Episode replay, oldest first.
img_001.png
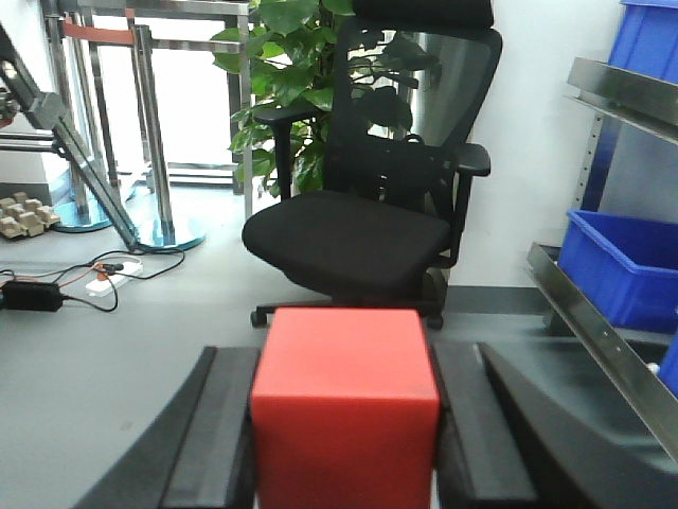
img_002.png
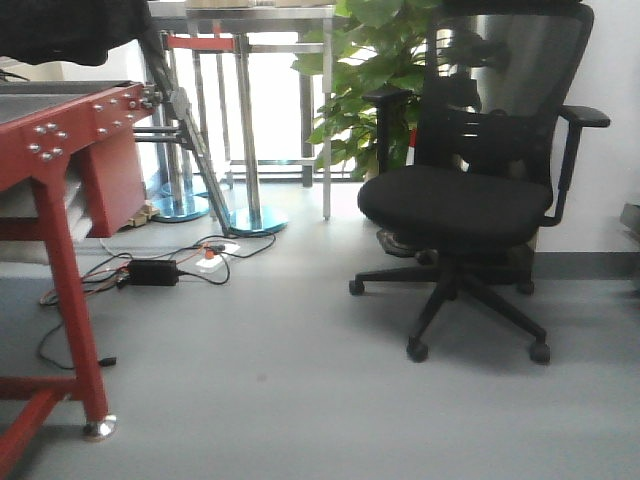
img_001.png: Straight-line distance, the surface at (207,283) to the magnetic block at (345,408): 1.99 m.
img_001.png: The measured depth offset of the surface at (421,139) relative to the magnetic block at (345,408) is 1.47 m.
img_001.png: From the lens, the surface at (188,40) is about 2.00 m away.
